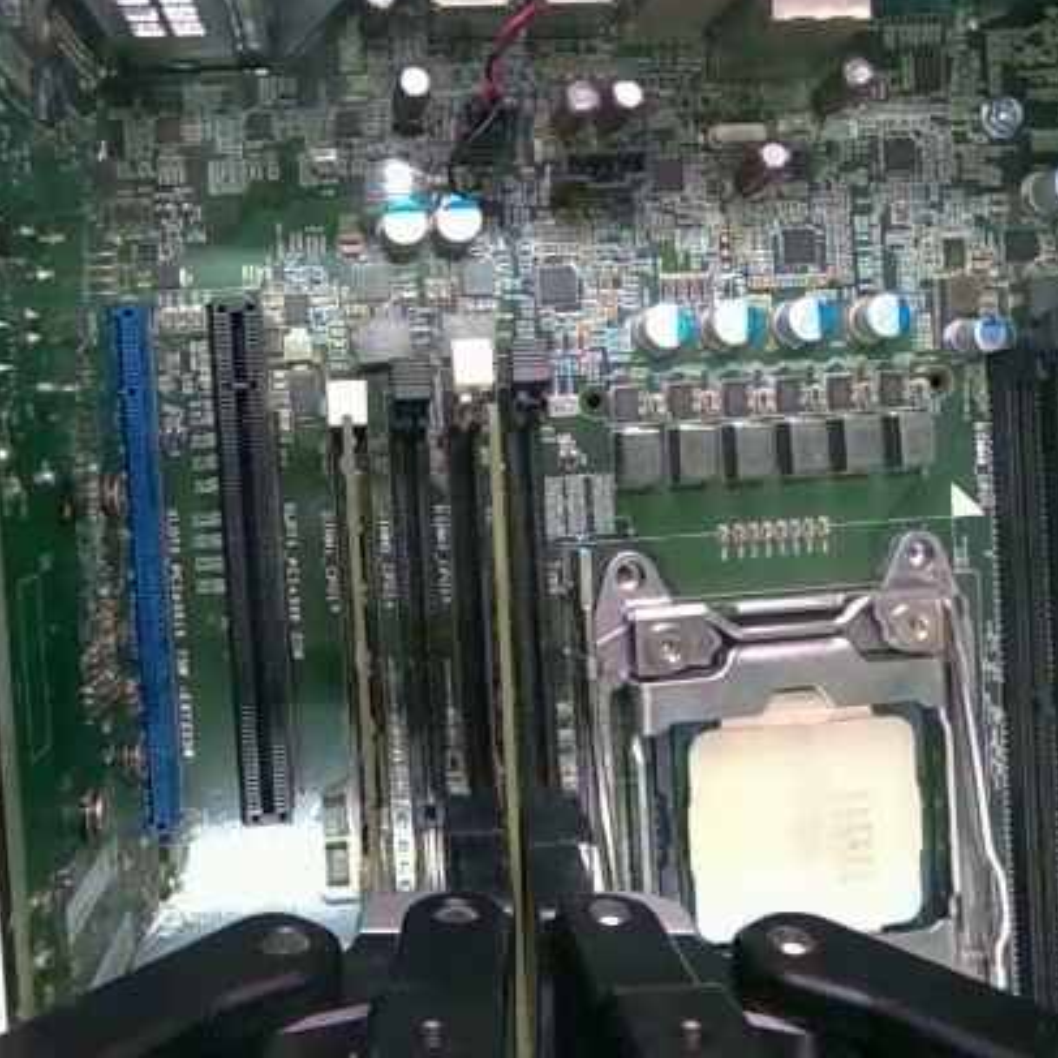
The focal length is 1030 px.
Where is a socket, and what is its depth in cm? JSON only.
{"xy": [801, 770], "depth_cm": 18.6}
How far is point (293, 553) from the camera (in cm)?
18.4
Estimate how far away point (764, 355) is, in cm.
19.1
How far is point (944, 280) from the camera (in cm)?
19.2
